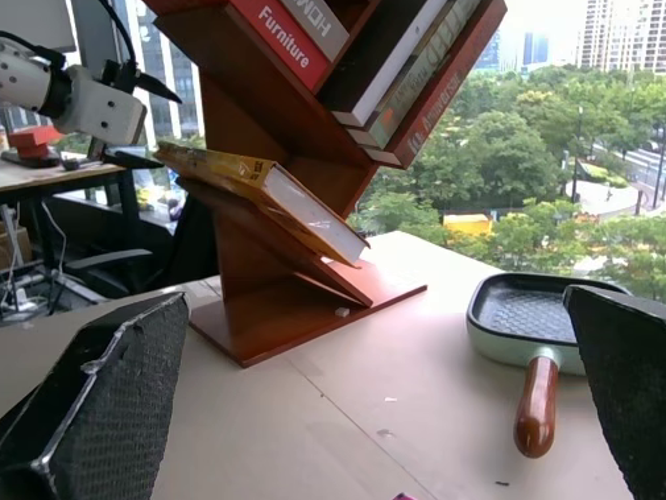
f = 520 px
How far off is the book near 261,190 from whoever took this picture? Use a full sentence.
The distance from the camera to the book near 261,190 is 43 cm.
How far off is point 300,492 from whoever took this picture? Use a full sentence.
The distance from the camera to point 300,492 is 36 cm.
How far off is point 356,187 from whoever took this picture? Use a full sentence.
The distance from the camera to point 356,187 is 56 cm.
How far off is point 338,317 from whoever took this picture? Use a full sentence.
The distance from the camera to point 338,317 is 59 cm.
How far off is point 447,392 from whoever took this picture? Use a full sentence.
The distance from the camera to point 447,392 is 45 cm.
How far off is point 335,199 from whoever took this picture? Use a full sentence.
The distance from the camera to point 335,199 is 57 cm.
